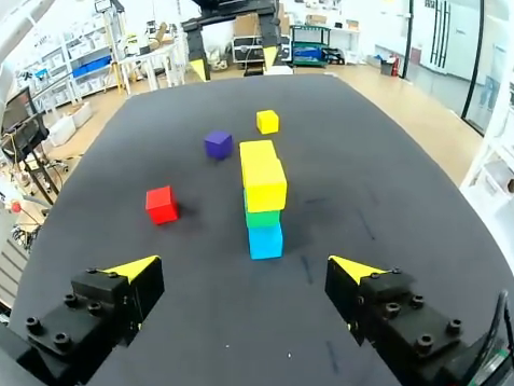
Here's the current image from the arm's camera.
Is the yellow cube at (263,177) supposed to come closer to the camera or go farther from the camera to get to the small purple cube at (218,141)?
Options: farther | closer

farther

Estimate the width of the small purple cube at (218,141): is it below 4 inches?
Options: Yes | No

Yes

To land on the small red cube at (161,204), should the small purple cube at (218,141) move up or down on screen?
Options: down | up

down

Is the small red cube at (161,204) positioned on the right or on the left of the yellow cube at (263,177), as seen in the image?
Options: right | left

left

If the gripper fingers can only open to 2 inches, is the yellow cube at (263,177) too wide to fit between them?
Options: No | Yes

No

